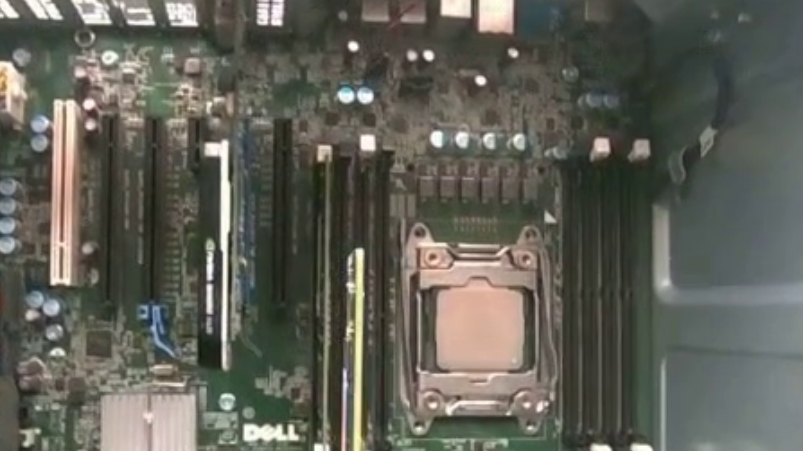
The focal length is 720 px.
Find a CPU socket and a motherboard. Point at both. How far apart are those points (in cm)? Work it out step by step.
CPU socket: pixel (476, 344), depth ~ 34.5 cm
Motherboard: pixel (326, 311), depth ~ 34.5 cm
Gap in the image plane ~ 7.5 cm
Depth gap = 34.5 - 34.5 = 0.0 cm
Straight-line distance = sqrt(gap in the image plane**2 + depth gap**2) = sqrt(7.5**2 + 0.0**2) = 7.5 cm
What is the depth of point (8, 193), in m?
0.331
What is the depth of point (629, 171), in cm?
35.8
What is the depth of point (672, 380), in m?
0.343
